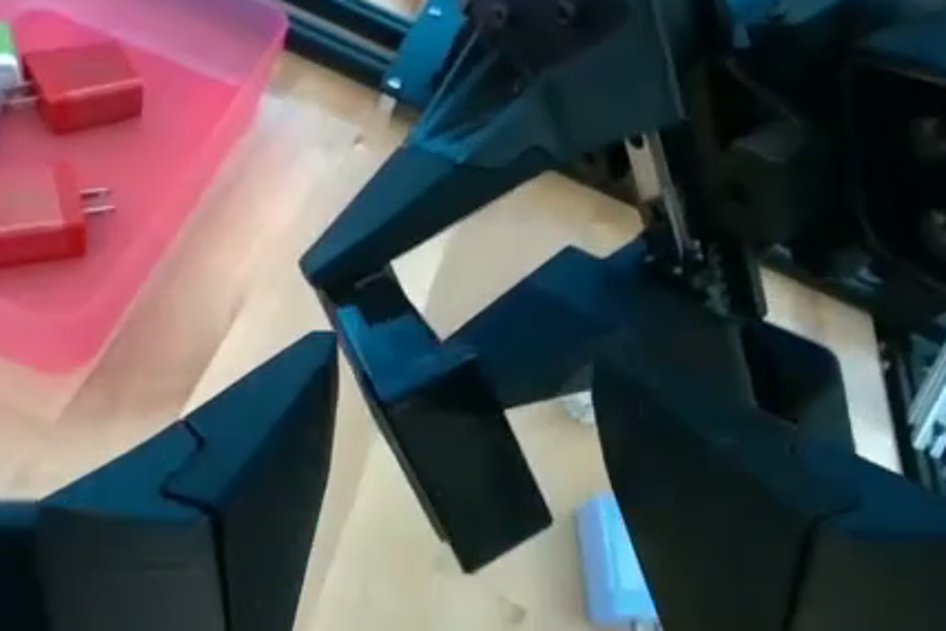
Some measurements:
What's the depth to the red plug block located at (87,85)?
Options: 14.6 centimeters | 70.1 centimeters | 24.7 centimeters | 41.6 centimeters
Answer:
41.6 centimeters
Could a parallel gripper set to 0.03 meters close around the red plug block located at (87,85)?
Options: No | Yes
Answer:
No
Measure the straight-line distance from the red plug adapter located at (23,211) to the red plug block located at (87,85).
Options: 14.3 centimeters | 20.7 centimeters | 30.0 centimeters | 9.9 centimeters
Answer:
9.9 centimeters
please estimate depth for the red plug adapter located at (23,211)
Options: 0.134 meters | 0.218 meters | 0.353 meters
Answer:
0.353 meters
